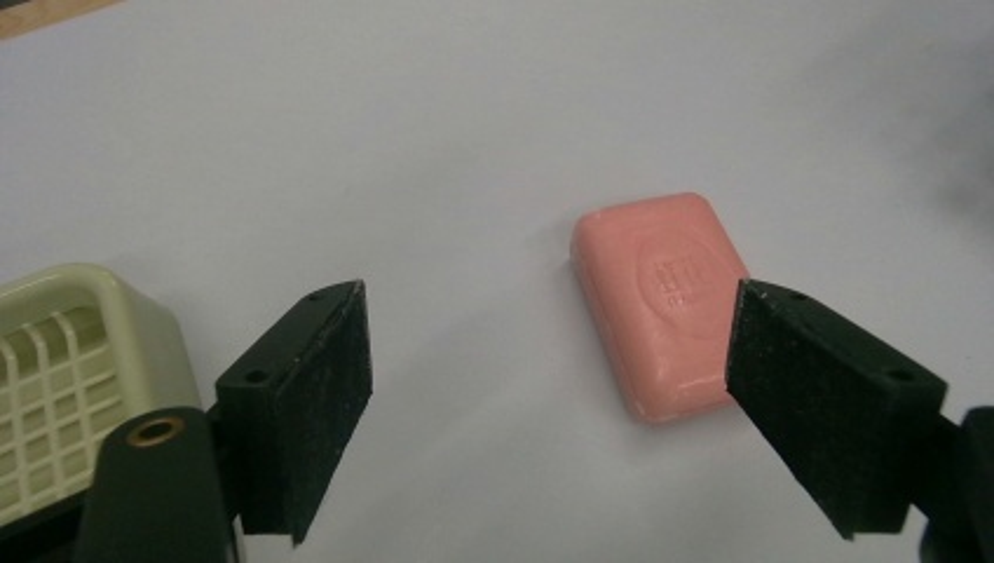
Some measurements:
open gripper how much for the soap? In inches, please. About 2.1 in.
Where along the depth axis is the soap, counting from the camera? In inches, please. About 6.6 in.
